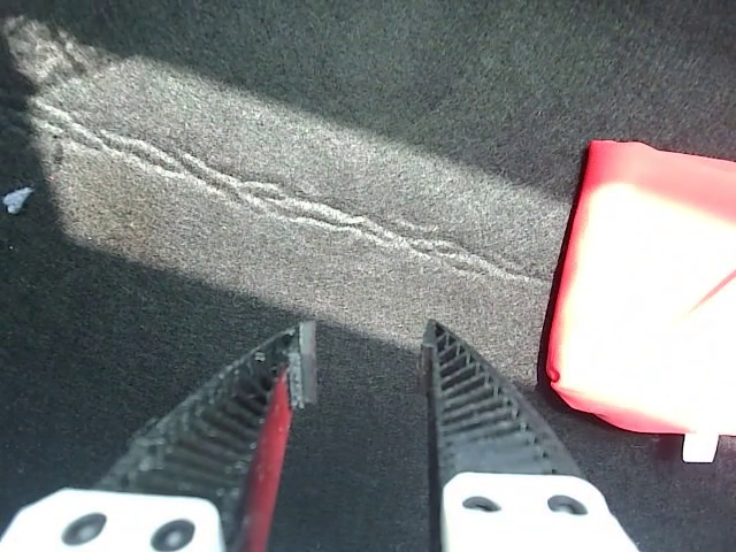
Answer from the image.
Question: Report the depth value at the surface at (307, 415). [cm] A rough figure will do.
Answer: 26

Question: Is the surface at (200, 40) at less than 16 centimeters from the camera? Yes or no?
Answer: No.

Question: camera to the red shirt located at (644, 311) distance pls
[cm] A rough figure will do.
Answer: 25

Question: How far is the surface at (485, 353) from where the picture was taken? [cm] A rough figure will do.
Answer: 25

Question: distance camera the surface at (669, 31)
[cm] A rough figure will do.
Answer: 22

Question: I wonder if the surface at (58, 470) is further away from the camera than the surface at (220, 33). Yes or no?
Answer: Yes.

